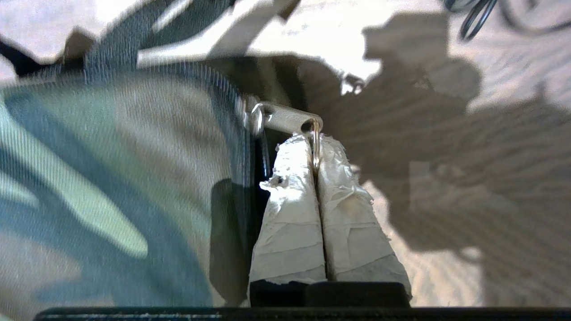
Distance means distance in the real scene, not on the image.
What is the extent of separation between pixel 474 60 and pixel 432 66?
0.104ft

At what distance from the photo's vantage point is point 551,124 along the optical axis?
0.758ft

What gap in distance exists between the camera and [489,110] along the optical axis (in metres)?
0.238

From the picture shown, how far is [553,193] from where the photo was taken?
0.811 feet

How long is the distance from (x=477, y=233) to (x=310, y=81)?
8.60 inches

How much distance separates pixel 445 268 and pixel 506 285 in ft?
0.196

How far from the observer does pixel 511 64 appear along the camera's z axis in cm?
22.4

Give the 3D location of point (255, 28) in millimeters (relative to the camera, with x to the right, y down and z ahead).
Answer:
(-27, -118, 257)

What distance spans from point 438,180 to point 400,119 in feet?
0.229

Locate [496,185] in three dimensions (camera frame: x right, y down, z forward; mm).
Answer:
(191, 23, 256)

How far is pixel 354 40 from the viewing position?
0.797ft

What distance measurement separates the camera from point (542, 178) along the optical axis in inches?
9.66

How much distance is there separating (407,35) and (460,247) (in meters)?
0.212

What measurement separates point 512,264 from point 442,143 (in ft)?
0.479

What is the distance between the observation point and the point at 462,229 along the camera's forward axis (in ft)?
0.911

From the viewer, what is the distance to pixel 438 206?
0.275m

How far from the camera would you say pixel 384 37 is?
0.237 metres

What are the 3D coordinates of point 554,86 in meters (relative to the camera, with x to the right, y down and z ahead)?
(0.212, -0.058, 0.222)
